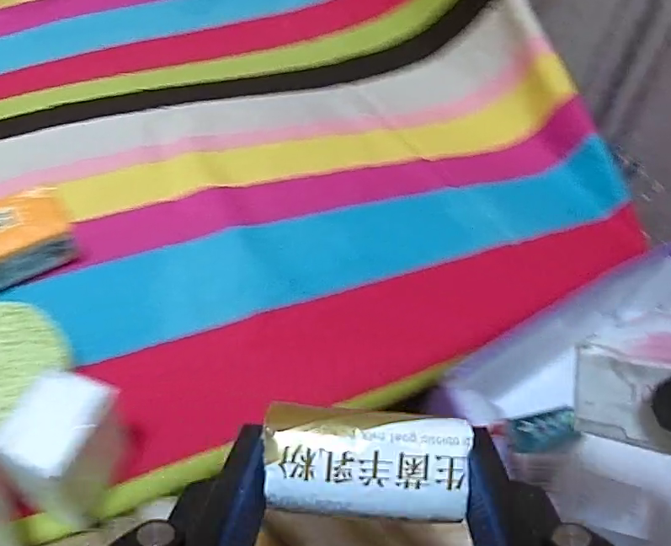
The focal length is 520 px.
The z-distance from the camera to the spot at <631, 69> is 87 centimeters.
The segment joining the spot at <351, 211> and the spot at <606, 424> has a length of 22 centimeters.
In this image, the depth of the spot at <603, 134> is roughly 98 centimeters.
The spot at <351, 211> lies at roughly 34 centimeters from the camera.
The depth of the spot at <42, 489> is 15 centimeters.
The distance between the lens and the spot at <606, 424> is 16 centimeters.
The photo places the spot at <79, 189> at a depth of 31 centimeters.
